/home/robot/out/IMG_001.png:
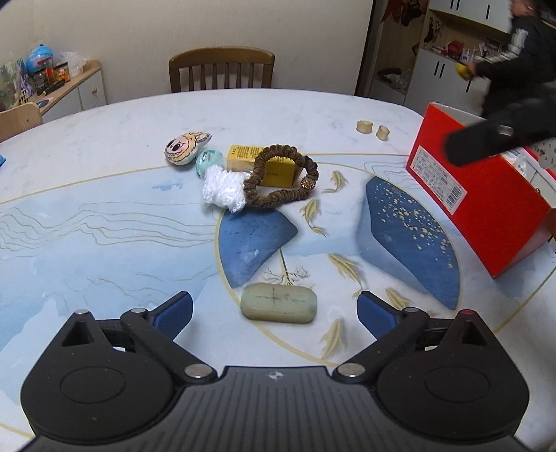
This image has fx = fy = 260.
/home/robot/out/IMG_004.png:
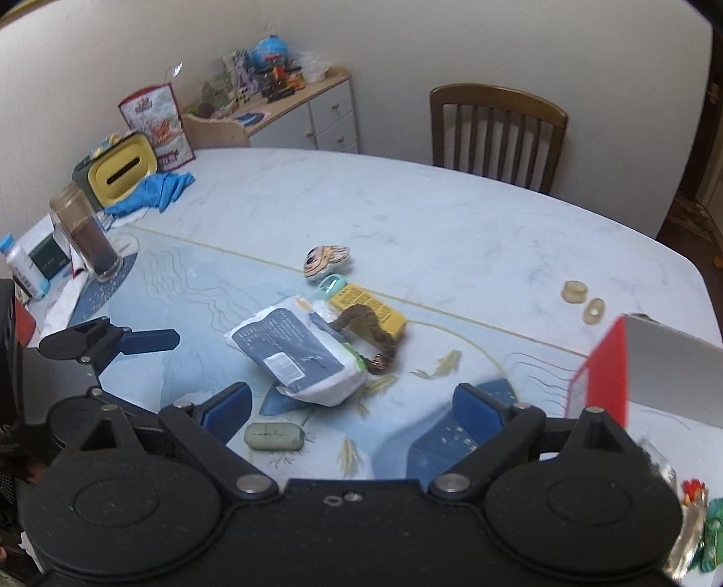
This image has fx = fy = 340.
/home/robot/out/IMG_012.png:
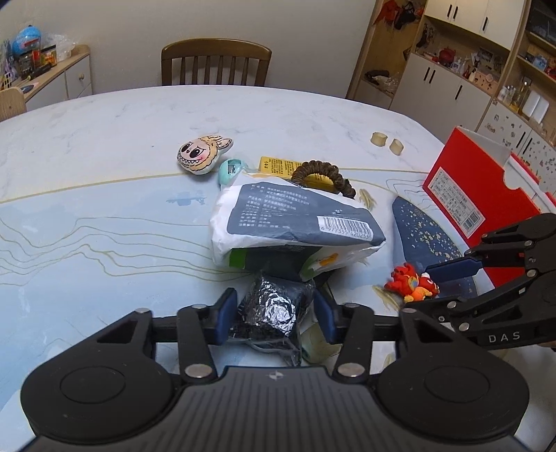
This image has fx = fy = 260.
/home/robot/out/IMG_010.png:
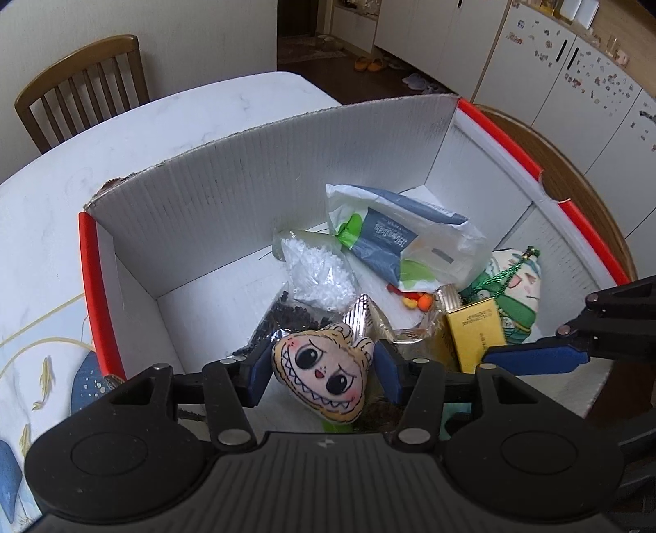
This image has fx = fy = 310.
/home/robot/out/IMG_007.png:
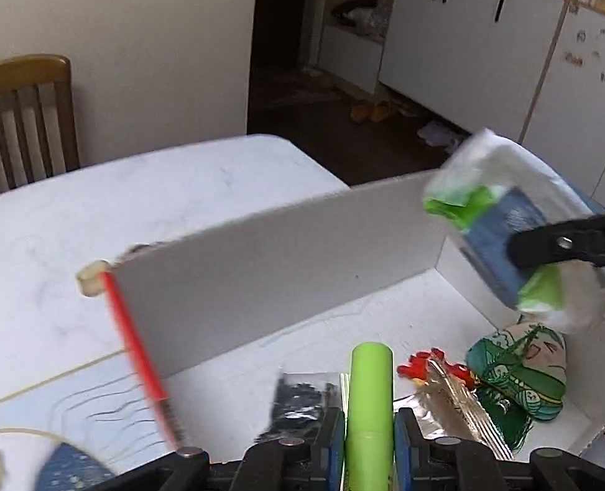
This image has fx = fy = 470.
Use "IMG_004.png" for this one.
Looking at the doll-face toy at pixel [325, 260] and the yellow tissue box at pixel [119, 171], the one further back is the yellow tissue box.
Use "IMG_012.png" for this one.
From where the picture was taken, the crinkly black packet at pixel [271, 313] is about 133 millimetres away.
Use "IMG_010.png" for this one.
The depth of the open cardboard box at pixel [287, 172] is 192 millimetres.
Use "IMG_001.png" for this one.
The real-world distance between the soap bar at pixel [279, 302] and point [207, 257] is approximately 74 millimetres.
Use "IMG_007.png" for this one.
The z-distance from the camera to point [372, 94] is 2663 millimetres.
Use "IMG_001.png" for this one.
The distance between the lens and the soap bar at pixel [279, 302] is 170 millimetres.
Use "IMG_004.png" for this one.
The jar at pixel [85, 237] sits 405 millimetres from the camera.
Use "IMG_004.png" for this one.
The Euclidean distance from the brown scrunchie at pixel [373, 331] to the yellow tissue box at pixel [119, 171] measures 707 millimetres.
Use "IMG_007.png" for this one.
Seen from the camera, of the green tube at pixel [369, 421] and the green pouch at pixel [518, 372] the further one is the green pouch.
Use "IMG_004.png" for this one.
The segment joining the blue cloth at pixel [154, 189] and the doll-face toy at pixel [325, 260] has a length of 481 millimetres.
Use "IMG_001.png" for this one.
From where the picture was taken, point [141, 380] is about 51 millimetres away.
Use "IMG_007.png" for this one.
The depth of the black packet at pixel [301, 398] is 276 millimetres.
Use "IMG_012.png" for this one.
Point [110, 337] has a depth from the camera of 70 millimetres.
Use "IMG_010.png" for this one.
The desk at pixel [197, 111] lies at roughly 341 millimetres from the camera.
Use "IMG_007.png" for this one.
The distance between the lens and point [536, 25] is 1621 millimetres.
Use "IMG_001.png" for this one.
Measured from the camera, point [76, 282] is 171 millimetres away.
